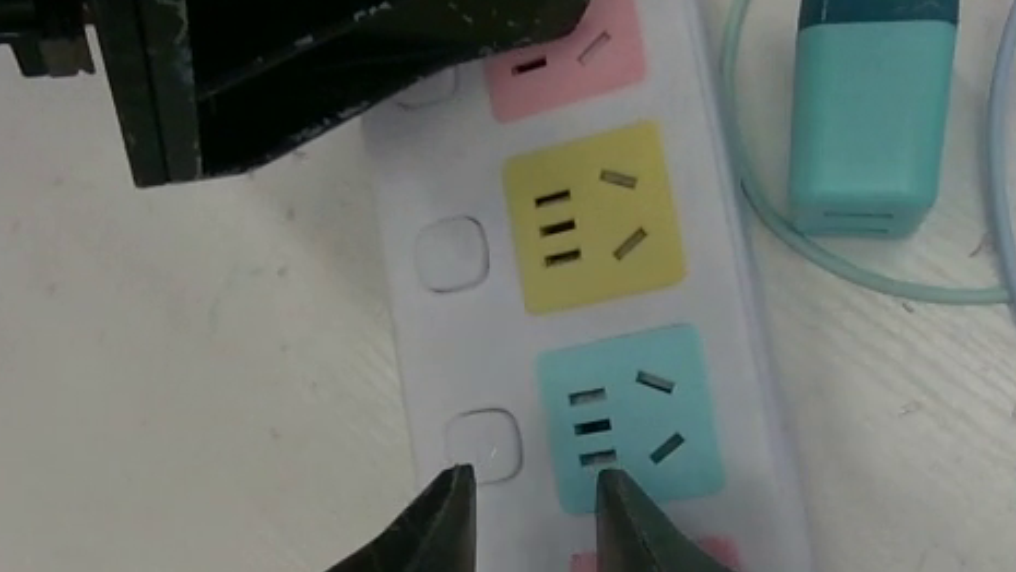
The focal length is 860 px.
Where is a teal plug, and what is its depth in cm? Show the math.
Position in the image: (881, 12)
Edge pixels: (796, 61), (950, 74)
Apparent size = sqrt((950 - 796)**2 + (74 - 61)**2) = 155 px
Physical size ~ 2.6 cm
Distance from the camera = focal length * physical size / apparent size = 860 * 2.6 / 155 = 14.4 cm
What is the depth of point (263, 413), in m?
0.233
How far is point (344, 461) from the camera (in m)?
0.225
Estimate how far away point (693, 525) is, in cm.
16.7
